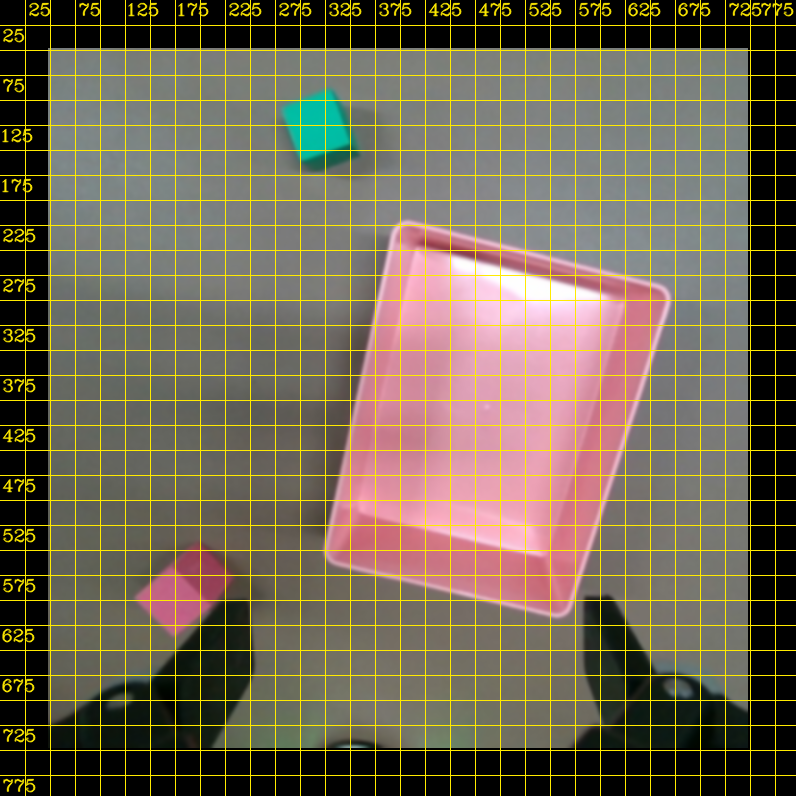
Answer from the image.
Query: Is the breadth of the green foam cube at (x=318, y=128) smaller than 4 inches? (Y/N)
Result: Y
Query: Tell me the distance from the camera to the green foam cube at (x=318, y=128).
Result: 19.5 inches
